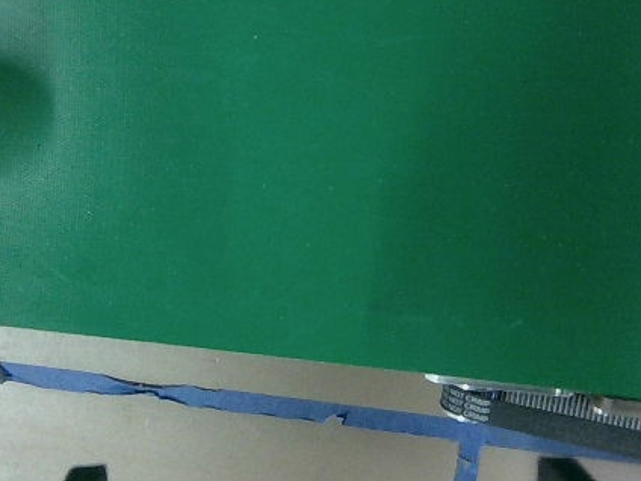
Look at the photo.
Tell me how far into the scene the surface at (419, 256) sits, measured from the camera. I need it in inches. Just the number.
Answer:
9.0
If I'm looking through this camera, how far away is the surface at (298, 224) in inches? Just the number.
Answer:
8.9
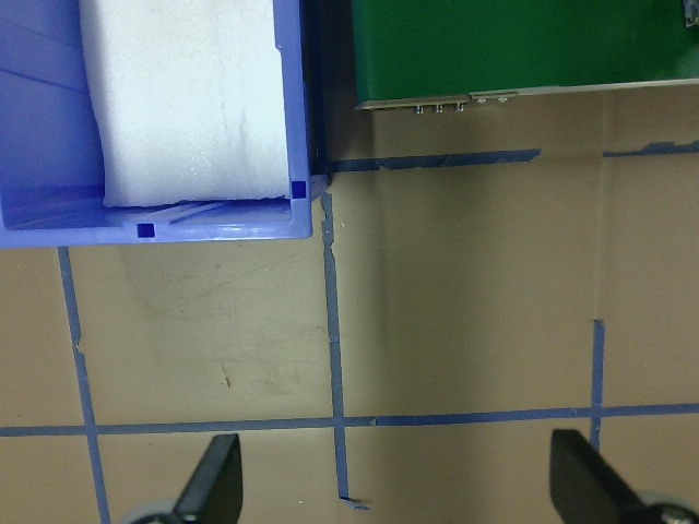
Tell me how far into the scene the surface at (11, 378) sits, measured from the camera. I need it in inches. Just the number.
Answer:
19.0
If I'm looking through this camera, how far away is the surface at (12, 448) in inches? Just the number.
Answer:
19.6
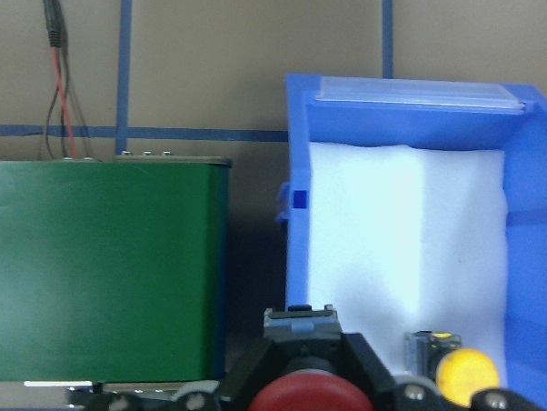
Tell me how far into the scene the surface at (73, 201) sits, measured from the camera. I need it in inches. Just the number.
Answer:
11.7
If I'm looking through this camera, how far away is the surface at (505, 251) in inches? Just the number.
Answer:
13.5
